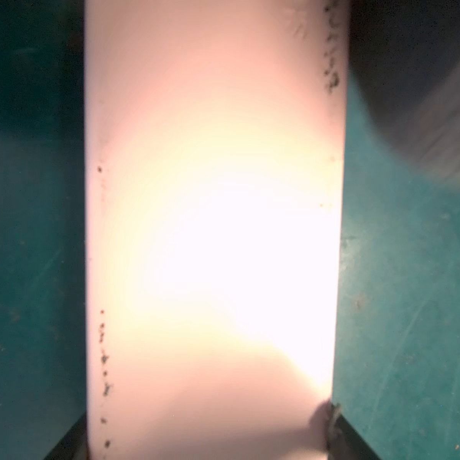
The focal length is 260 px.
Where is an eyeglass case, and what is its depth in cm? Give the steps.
Position in the image: (214, 239)
Endpoints: (87, 230), (339, 230)
Span in pixels = 339 - 87 = 252 px
Actual span ~ 7.0 cm
Distance = focal length * actual span / span in pixels = 260 * 7.0 / 252 = 7.2 cm
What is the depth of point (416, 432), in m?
0.123
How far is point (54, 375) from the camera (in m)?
0.092
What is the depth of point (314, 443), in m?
0.079
